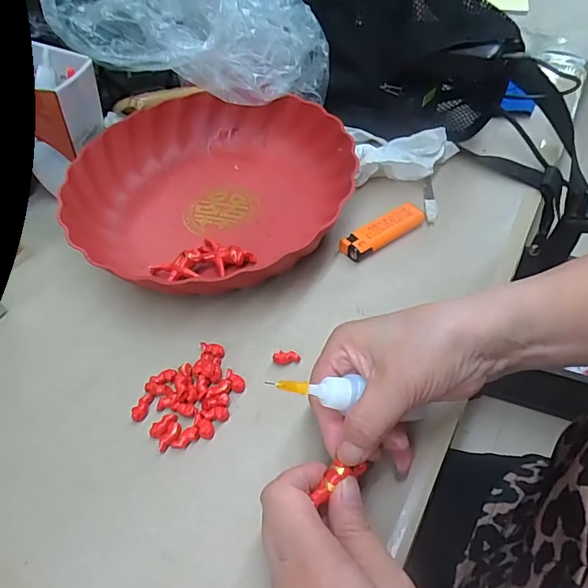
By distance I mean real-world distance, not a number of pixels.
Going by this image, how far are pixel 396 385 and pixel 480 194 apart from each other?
27.3cm

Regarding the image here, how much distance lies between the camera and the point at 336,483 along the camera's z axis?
23.2cm

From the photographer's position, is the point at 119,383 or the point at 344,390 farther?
the point at 119,383

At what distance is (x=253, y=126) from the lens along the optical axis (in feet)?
1.54

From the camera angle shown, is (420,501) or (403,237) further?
(403,237)

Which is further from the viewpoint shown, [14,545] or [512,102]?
[512,102]

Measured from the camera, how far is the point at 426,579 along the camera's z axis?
1.137 ft

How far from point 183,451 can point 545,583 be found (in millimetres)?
197

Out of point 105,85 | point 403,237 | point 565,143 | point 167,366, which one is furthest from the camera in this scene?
point 105,85

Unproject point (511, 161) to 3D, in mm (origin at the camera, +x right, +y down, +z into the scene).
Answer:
(216, -131, 448)

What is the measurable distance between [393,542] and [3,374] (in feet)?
0.94

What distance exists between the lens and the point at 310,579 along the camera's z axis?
18.6cm

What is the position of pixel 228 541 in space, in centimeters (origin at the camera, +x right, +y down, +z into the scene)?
(-3.6, 13.4, 24.5)

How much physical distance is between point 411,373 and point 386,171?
265 millimetres

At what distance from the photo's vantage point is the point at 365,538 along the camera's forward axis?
211 mm

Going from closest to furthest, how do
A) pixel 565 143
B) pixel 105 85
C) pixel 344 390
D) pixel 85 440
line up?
pixel 344 390 → pixel 85 440 → pixel 565 143 → pixel 105 85

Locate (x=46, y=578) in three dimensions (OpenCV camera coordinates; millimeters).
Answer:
(-131, 151, 239)

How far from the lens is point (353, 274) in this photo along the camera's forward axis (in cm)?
35.9

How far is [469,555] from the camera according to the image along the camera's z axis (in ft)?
1.14

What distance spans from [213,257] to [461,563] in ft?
1.01

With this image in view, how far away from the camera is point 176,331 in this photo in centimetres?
33.2

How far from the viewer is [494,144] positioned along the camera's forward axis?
46.7cm

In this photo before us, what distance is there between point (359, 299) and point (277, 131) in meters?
0.21
